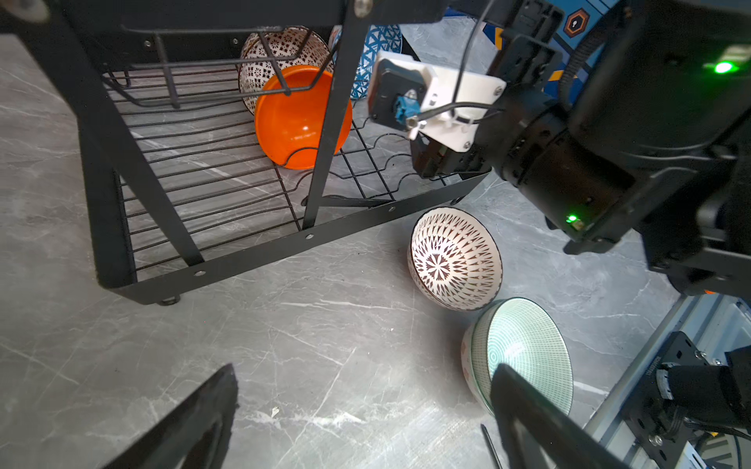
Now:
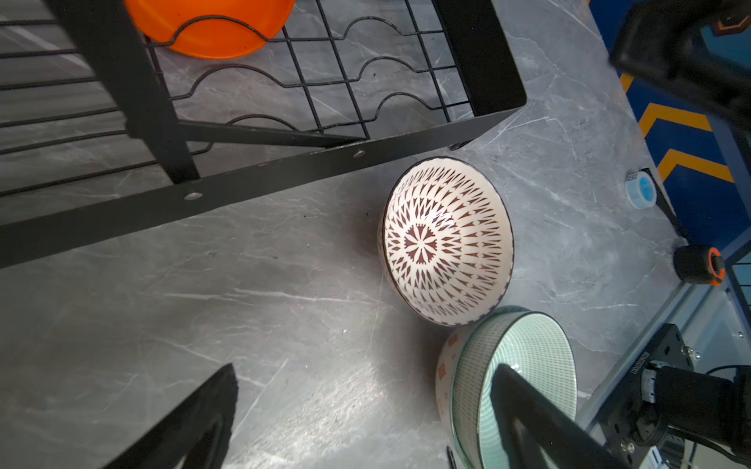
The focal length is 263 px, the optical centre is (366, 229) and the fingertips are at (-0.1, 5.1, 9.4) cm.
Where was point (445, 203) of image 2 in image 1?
[450, 238]
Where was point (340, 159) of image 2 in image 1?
[381, 213]
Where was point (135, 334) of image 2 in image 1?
[266, 327]
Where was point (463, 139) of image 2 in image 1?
[458, 196]
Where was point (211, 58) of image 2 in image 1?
[304, 168]
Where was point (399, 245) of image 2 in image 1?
[422, 268]
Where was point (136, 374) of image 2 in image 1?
[268, 352]
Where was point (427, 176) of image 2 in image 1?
[435, 220]
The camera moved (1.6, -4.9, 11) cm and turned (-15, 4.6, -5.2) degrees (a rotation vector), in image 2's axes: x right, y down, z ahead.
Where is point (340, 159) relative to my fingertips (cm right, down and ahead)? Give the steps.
In image 1: (381, 213)
Lens distortion: small
With the camera's turn undone = (381, 213) rotated by (15, -4.6, 5.2) degrees = (365, 142)
Shift in x = 365 − 340 = 25 px
Pixels from centre = 365 − 366 = -1 px
Depth = (focal length × move right − pixels from centre × move ahead) / shift = (263 × 1.6 − (-1) × 11) / 25 = (420.8 − (-11)) / 25 = 431.8 / 25 = 17.3 cm
Right of the camera ≈ -1.7 cm
Down from the camera ≈ -4.3 cm
Offset = (right, down, depth) − fingertips = (-1.7, -4.3, 17.3) − (-0.1, 5.1, 9.4) = (-1.6, -9.4, 7.9) cm
Would closing now pinch that exact spot? no
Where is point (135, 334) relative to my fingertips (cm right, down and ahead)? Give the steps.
In image 1: (266, 327)
Lens distortion: small
With the camera's turn undone = (266, 327) rotated by (15, -4.6, 5.2) degrees = (242, 246)
Shift in x = 242 − 135 = 107 px
Pixels from centre = 242 − 366 = -124 px
Depth = (focal length × move right − pixels from centre × move ahead) / shift = (263 × 1.6 − (-124) × 11) / 107 = (420.8 − (-1364)) / 107 = 1784.8 / 107 = 16.7 cm
Right of the camera ≈ -14.7 cm
Down from the camera ≈ 6.2 cm
Offset = (right, down, depth) − fingertips = (-14.7, 6.2, 16.7) − (-0.1, 5.1, 9.4) = (-14.6, 1.1, 7.3) cm
Would closing now pinch that exact spot? no
